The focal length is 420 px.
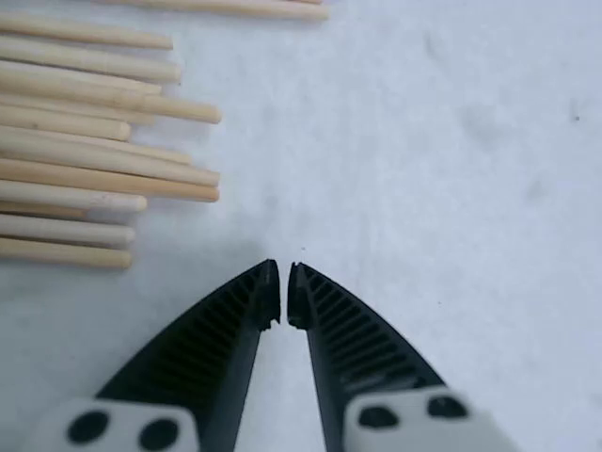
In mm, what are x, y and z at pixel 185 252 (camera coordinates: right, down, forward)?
(-45, 10, 154)

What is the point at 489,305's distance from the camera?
18.5 centimetres

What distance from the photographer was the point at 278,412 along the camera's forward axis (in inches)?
6.28

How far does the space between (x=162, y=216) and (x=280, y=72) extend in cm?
7.3

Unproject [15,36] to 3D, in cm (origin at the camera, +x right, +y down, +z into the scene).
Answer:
(-10.0, -6.5, 14.3)

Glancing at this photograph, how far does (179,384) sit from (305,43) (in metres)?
0.14

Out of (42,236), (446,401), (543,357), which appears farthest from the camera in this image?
(543,357)

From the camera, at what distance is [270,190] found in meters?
0.16

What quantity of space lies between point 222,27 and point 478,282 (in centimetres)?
14.8

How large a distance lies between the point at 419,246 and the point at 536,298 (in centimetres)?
6.1

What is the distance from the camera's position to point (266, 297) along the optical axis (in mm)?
120

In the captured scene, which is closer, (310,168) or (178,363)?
(178,363)

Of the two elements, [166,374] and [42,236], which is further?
[42,236]

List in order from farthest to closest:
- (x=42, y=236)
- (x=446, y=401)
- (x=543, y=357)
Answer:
(x=543, y=357) → (x=42, y=236) → (x=446, y=401)

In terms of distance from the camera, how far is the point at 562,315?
0.19m

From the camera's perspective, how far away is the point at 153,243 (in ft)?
0.50

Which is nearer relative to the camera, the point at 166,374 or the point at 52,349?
the point at 166,374

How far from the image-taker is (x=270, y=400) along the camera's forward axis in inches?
6.27

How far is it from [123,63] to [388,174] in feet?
0.35

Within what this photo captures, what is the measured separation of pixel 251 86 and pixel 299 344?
0.333 feet

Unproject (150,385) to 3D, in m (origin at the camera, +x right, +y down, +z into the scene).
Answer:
(-0.031, 0.031, 0.084)

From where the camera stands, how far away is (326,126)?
0.17 m

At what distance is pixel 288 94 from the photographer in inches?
6.65
